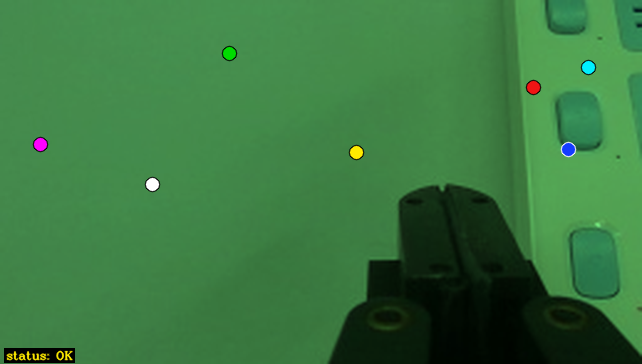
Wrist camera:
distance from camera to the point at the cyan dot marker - 15.5 cm.
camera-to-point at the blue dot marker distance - 14.5 cm.
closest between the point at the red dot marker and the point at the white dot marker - The point at the red dot marker.
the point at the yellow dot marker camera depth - 18.9 cm.
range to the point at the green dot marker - 22.0 cm.
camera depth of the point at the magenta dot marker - 21.6 cm.
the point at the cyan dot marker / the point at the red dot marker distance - 1.8 cm.
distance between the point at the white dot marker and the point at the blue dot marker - 14.0 cm.
